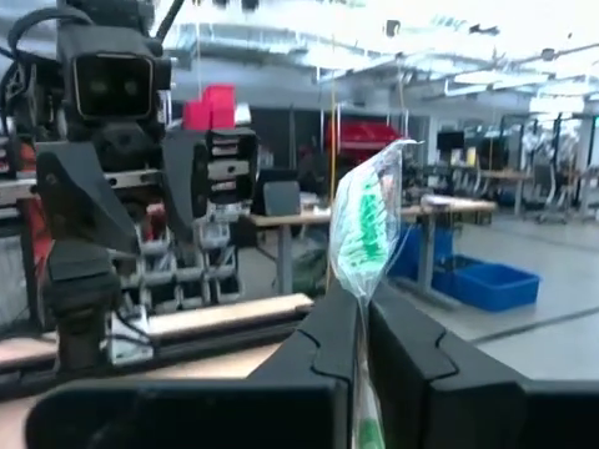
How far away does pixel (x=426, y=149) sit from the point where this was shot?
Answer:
546.6 cm.
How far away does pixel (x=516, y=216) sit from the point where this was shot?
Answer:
564.5 cm.
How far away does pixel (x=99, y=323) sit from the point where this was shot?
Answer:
52.7 cm.
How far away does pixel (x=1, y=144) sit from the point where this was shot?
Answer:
23.0 cm.
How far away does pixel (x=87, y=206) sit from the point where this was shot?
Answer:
22.9 cm.
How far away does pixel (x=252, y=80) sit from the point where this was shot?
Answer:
486.5 cm.
